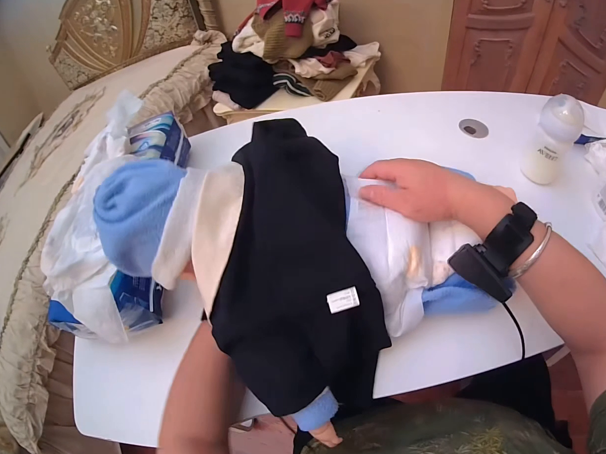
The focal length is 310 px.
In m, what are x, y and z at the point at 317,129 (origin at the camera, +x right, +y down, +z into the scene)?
(0.023, -0.201, 0.609)

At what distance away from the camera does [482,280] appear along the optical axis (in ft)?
0.822

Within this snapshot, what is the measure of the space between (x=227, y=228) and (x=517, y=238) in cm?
25.1

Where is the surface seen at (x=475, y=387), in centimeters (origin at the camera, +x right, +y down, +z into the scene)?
(32.8, 31.5, 46.7)

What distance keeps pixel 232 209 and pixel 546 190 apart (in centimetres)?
48.6

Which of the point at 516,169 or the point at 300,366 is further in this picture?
the point at 516,169

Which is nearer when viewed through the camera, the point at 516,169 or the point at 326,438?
the point at 326,438

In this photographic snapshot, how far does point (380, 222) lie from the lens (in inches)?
11.30

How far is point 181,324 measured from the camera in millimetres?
406

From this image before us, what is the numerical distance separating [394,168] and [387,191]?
2.7 cm

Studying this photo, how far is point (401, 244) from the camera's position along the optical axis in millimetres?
276

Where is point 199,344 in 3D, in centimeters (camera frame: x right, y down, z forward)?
(-11.4, 11.7, 29.2)

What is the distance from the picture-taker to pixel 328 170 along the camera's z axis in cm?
31.0

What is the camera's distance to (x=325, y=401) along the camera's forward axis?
246 millimetres

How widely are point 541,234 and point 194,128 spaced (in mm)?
1504

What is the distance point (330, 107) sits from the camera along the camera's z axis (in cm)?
60.7

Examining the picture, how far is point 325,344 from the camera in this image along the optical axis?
10.06 inches

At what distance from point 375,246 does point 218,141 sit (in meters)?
0.463

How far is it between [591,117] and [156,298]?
883 mm

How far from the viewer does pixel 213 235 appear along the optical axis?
0.257m
